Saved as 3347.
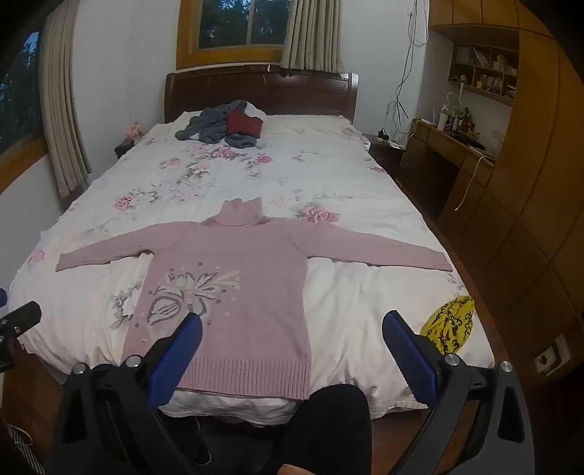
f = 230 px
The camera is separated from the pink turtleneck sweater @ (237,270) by 56.8 centimetres.
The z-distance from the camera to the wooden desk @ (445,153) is 151.7 centimetres.
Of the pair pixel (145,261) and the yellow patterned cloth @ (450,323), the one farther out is pixel (145,261).
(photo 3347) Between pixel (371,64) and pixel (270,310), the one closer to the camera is pixel (270,310).
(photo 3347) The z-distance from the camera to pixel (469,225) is 133.0 centimetres.
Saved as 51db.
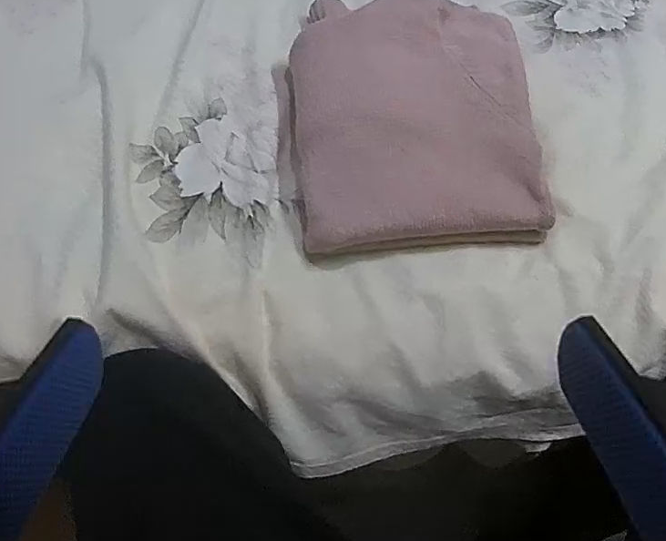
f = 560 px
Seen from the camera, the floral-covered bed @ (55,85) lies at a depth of 52.4 centimetres.
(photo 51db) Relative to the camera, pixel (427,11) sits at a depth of 59.2 centimetres.
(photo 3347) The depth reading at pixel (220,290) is 51.6 centimetres.
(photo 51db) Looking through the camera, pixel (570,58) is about 58.7 centimetres away.
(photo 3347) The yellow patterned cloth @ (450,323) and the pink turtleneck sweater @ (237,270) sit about 54.9 centimetres from each other.
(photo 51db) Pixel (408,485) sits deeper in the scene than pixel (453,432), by 37.8 centimetres.
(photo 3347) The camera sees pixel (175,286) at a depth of 51.5 centimetres.
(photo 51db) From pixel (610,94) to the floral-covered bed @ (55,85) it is 62.7 centimetres.
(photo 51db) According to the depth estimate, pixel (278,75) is 55.6 centimetres from the camera.
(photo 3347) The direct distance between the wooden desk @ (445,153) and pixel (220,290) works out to 205.6 centimetres.
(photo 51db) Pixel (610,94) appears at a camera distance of 56.5 centimetres.
